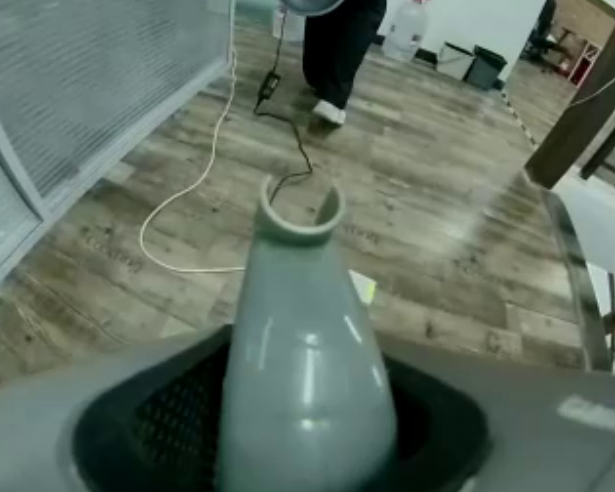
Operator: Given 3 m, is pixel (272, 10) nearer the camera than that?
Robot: Yes.
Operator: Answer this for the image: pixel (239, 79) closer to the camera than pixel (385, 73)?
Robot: Yes.
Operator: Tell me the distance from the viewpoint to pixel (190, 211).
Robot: 0.948 m.
